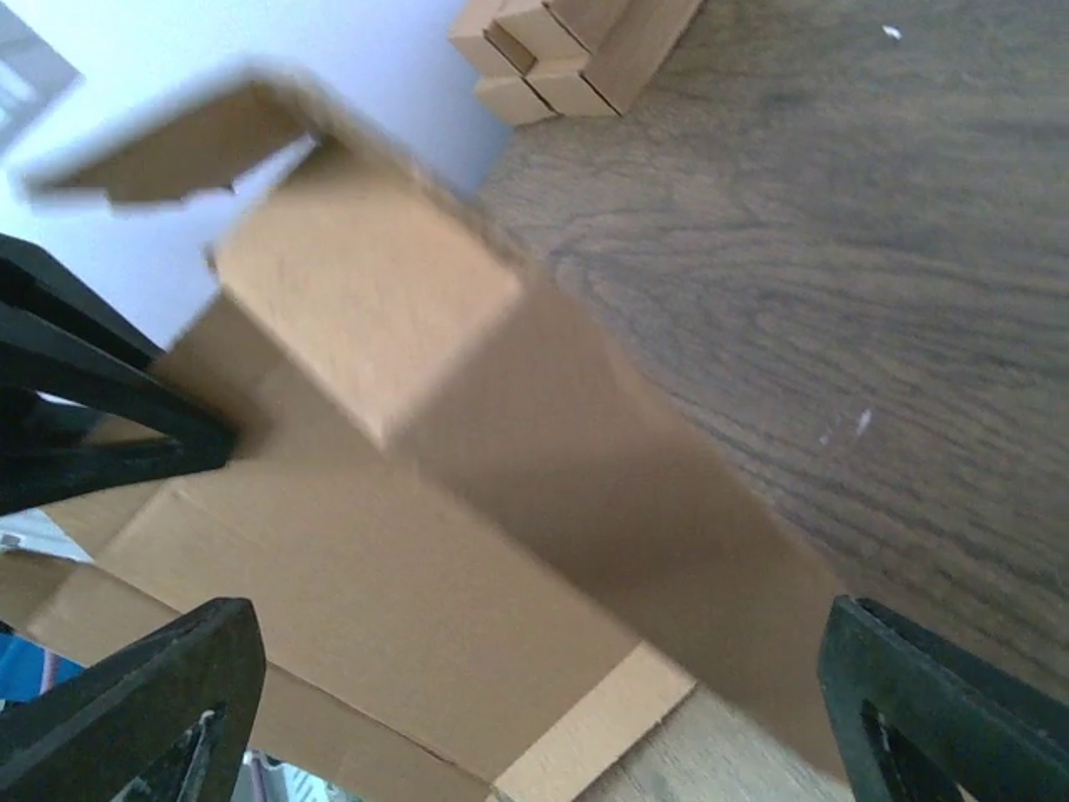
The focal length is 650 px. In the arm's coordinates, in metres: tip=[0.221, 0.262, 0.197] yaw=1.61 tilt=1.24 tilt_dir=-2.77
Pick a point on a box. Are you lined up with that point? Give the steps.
Box: pixel (458, 472)
Where the gripper would land if it went straight down: (955, 787)
Offset right in the picture ≈ -0.016 m
Offset up in the picture ≈ 0.033 m
Picture right, in the arm's axes = (cos(yaw), sin(yaw)) = (cos(1.61), sin(1.61)) = (-0.039, 0.999)
Picture up, in the arm's axes = (-sin(yaw), cos(yaw)) = (-0.999, -0.039)
Move = offset right * picture right + offset up * picture up = -0.016 * (-0.039, 0.999) + 0.033 * (-0.999, -0.039) = (-0.032, -0.017) m
Target = tip + move = (0.221, 0.262) + (-0.032, -0.017) = (0.189, 0.245) m
Distance to move = sqrt((-0.032)^2 + (-0.017)^2) = 0.036 m
Lined up (within 0.02 m)? 0.036 >= 0.02, so no
